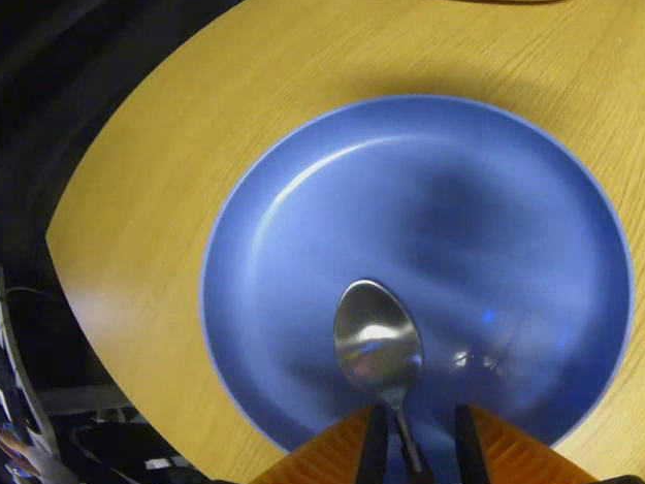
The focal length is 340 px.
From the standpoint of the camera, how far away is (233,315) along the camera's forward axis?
0.186 meters

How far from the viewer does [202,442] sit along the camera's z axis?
0.201 metres

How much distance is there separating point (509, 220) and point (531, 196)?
0.020 meters

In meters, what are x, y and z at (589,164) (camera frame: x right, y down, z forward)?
(0.145, -0.058, 0.143)

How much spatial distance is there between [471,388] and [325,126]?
18.1 cm

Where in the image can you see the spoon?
[378, 343]

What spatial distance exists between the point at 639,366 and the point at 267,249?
21.9cm

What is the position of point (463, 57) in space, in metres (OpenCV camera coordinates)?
(0.088, -0.160, 0.199)

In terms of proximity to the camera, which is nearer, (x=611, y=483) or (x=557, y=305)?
(x=611, y=483)

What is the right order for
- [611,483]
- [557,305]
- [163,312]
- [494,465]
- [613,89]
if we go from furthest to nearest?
[163,312] > [613,89] > [557,305] > [494,465] > [611,483]

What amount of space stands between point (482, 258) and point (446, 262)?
0.018 m

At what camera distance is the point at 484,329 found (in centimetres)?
13.9

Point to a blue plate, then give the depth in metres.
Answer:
(416,206), 0.172 metres

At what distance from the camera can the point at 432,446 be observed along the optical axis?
125 millimetres

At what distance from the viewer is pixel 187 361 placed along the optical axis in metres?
0.219

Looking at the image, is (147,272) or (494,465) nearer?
(494,465)

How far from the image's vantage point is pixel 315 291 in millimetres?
180

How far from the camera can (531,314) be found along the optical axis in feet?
0.428

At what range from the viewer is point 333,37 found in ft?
0.844
